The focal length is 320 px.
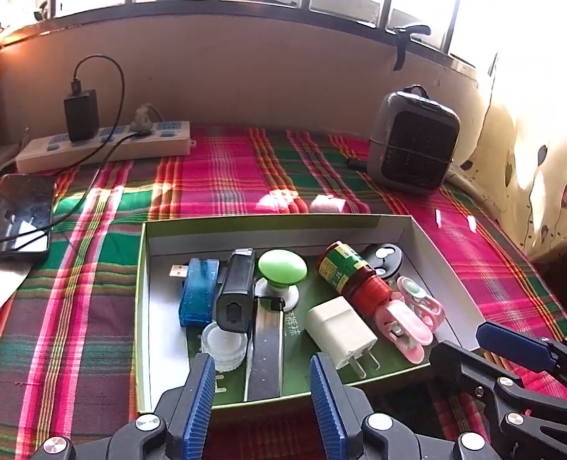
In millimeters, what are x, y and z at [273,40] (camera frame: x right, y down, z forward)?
(-9, -311, 452)

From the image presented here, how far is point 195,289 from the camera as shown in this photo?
0.666ft

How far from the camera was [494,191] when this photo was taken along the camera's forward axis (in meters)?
0.552

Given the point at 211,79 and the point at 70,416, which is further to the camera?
the point at 211,79

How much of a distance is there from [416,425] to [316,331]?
95 mm

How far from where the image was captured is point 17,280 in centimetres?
18.8

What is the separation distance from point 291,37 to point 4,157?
1.699 ft

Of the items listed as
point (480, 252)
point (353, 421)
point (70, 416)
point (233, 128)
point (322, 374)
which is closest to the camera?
point (353, 421)

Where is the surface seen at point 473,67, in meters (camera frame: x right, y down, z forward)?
(0.399, -0.358, 0.519)

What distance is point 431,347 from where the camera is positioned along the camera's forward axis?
0.215 meters

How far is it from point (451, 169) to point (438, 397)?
0.456m

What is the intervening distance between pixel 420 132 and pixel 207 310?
0.340 meters

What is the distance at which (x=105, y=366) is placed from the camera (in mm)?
161

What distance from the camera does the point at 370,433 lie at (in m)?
0.068

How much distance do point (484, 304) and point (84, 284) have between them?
0.367 metres

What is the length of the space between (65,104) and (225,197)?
262 millimetres

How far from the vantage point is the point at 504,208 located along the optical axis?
1.728ft

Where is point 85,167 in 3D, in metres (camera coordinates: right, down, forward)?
(-0.257, -0.093, 0.356)

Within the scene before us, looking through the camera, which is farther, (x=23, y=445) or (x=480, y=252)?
(x=480, y=252)

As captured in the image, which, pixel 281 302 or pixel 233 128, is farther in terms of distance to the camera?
pixel 233 128

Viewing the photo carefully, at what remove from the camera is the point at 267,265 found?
21.1 cm

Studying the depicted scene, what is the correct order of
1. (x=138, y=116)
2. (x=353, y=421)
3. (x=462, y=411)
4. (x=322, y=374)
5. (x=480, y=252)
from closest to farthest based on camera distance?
(x=353, y=421), (x=322, y=374), (x=462, y=411), (x=480, y=252), (x=138, y=116)

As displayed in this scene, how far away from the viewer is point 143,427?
0.065m
